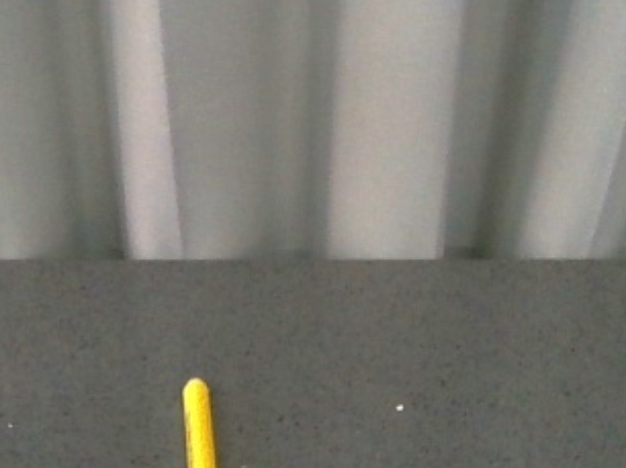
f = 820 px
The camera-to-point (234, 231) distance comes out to 671 mm.
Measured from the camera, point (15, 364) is 529 mm away.
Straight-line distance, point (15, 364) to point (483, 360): 311 mm.
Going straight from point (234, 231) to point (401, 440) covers 248 mm.
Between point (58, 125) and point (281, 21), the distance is 193 mm.
